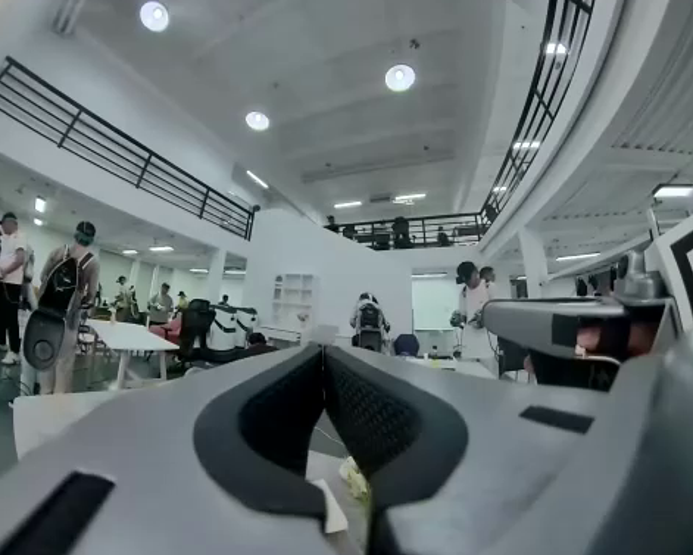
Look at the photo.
What's the distance to the spot at pixel (143, 114) from the camera position? A rough figure will do. Reply in plain English.
=> 2.4 m or so.
What depth does the camera see the spot at pixel (190, 361) at? A rough figure will do. Reply in plain English.
=> Estimated at 2.4 m.
Is the camera more than 2 m away from the spot at pixel (489, 215)?
=> yep
For this image, determine the depth of the spot at pixel (203, 72). A rough figure will do. Reply in plain English.
=> 2.9 m or so.
Tell me the distance between the spot at pixel (143, 114) and the spot at pixel (309, 33). A rough figure will do. Reply in plain English.
=> 3.5 m
What's the range from the camera to the spot at pixel (331, 274)? A rough figure will do. Reply in plain English.
=> 4.4 m from the camera.
Depth to the spot at pixel (309, 33), please. A rough figure will do. Reply in plain English.
=> Looks like 2.5 m.
Find the distance between the spot at pixel (377, 209) and the camera. A rough figure will do. Reply in plain English.
=> Depth: 9.1 m.
